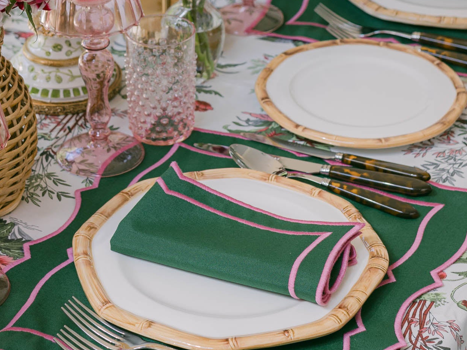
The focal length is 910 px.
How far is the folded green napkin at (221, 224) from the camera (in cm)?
86.2
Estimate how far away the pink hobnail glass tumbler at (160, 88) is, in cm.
105.7
